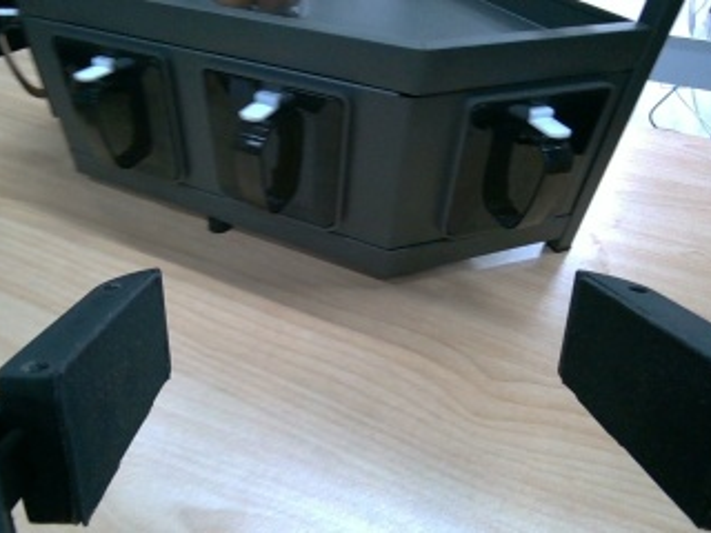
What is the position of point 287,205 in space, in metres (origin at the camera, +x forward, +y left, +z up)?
(0.265, 0.038, 0.034)

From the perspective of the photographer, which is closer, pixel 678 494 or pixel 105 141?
pixel 678 494

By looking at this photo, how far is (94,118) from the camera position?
0.809ft

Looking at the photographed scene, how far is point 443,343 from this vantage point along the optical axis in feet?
0.825

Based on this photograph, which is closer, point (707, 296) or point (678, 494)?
point (678, 494)

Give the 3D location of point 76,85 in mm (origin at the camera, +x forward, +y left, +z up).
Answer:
(241, 145, 94)

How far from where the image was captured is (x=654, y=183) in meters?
0.396

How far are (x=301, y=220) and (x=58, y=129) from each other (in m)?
0.277

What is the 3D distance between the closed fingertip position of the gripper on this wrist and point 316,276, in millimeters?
171

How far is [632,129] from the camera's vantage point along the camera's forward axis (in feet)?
1.552

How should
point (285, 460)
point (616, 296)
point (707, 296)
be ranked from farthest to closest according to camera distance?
point (707, 296) → point (285, 460) → point (616, 296)

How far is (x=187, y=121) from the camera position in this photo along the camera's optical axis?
0.262 meters

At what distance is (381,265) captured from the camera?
0.270 meters

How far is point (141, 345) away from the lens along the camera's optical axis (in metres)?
0.083

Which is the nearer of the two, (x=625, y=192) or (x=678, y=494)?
(x=678, y=494)

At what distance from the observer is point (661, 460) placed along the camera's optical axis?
0.078m

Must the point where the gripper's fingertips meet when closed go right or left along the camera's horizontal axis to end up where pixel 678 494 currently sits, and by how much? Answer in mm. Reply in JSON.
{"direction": "right", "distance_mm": 47}

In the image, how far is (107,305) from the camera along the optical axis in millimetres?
77

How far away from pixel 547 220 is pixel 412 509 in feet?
0.604

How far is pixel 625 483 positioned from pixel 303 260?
0.625ft

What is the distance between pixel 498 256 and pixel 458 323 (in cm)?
6.8

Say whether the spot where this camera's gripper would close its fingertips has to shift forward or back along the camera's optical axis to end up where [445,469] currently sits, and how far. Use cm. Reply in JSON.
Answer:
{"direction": "forward", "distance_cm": 8.7}

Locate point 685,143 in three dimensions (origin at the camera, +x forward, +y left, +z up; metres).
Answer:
(0.458, -0.298, 0.112)

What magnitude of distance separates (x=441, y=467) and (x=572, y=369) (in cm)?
11.8

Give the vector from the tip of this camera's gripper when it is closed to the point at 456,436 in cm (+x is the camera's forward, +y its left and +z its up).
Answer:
(9.9, -4.2, -6.6)

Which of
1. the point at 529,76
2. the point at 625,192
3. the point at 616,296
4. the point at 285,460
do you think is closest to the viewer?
the point at 616,296
